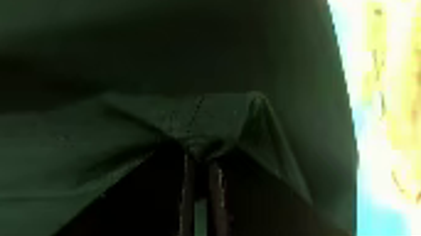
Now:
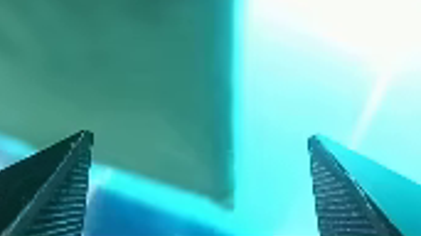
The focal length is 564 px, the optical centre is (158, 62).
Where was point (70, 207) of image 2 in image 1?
on the gripper
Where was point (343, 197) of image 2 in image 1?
on the gripper
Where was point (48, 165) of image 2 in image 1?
on the gripper
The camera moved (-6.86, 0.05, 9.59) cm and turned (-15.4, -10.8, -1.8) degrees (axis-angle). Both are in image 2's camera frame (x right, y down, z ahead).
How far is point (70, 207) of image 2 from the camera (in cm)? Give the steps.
Match in image 1: it moves with the camera, so can't triangulate
Depth by eye: about 14.9 cm
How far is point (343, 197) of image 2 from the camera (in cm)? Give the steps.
Match in image 1: it moves with the camera, so can't triangulate
Depth by eye: about 14.3 cm
